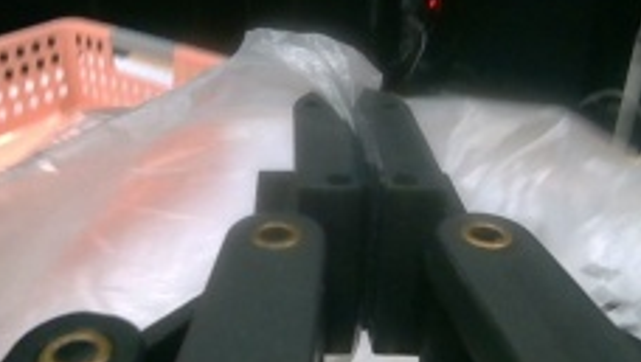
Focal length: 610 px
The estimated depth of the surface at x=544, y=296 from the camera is 0.064m.
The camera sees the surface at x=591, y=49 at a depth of 1.629m.
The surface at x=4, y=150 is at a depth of 0.489m.
